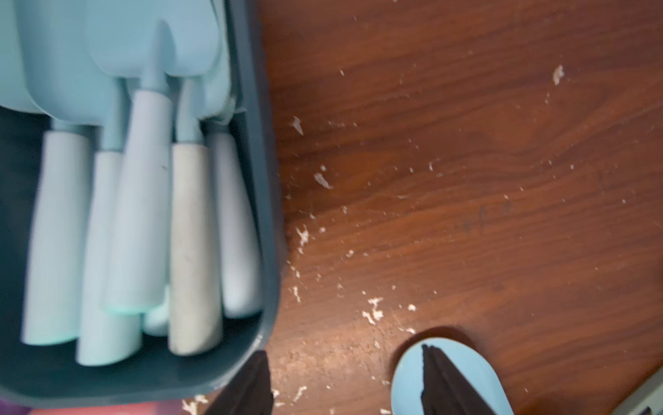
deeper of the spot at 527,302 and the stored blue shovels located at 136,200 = spot at 527,302
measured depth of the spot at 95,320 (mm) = 144
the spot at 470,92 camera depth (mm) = 191
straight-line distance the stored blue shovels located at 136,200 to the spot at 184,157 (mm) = 31
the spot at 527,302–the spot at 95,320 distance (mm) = 267
